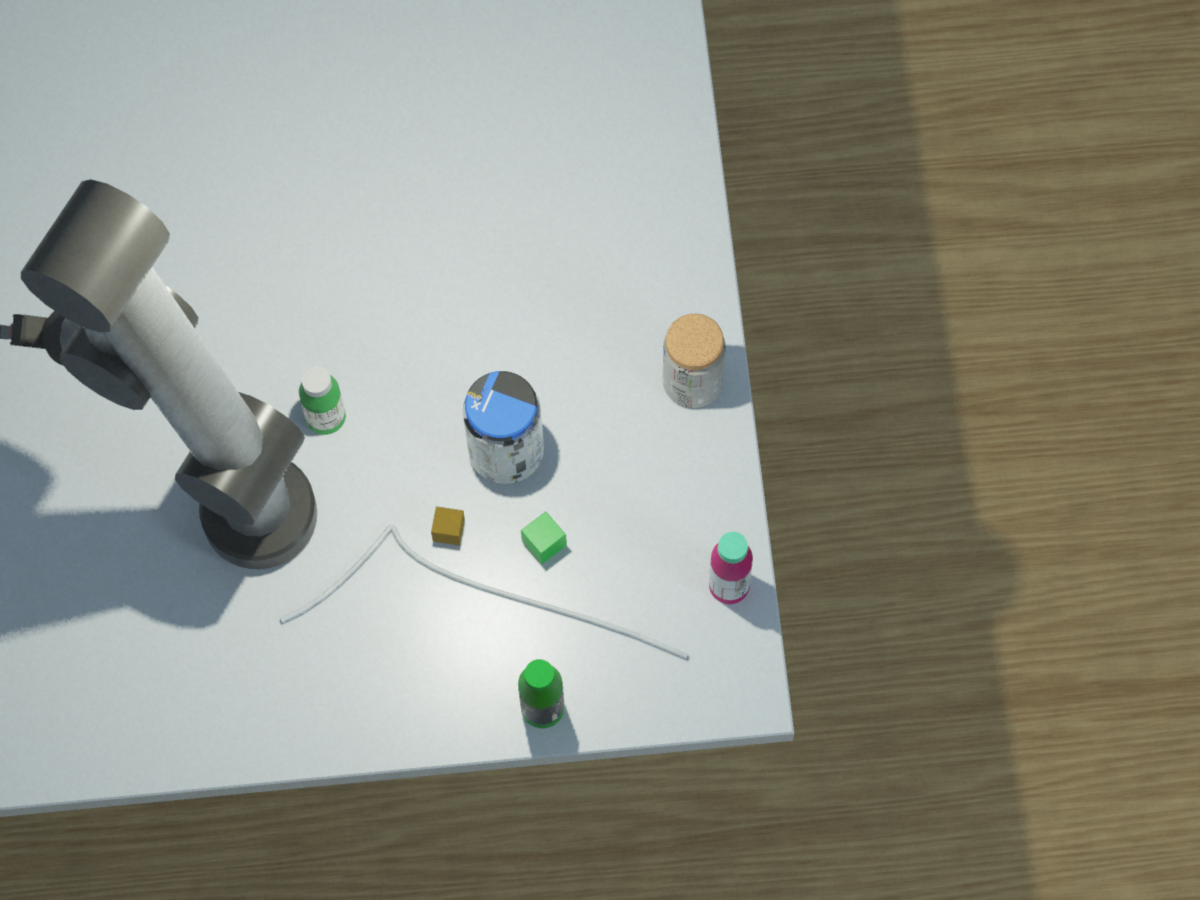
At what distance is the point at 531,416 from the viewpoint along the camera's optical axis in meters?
2.919

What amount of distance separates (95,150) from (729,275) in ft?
2.404

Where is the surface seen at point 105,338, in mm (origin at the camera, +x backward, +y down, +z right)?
(-2617, -104, -460)

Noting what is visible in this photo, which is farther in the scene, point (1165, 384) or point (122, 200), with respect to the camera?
point (1165, 384)

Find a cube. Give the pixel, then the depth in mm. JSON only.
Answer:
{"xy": [447, 525], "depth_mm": 2985}

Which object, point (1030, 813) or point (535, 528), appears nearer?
point (535, 528)

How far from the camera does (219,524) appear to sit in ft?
9.786

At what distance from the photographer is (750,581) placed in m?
2.968

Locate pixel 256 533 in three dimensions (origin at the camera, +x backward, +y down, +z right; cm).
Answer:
(-297.0, 8.8, -36.2)

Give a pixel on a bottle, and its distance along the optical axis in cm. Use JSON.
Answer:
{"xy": [321, 401], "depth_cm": 298.4}

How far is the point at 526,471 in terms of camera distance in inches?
118.64

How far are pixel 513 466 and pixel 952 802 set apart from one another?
3.423ft

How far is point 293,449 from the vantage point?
112.64 inches

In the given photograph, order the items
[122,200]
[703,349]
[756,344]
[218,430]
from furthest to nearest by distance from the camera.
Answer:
[756,344], [703,349], [218,430], [122,200]

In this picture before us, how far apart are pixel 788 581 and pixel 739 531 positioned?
86.0 cm

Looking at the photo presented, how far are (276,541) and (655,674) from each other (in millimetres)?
424

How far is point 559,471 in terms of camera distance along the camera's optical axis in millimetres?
3038

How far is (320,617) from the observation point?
2.980 m

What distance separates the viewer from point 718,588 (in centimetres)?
294.5
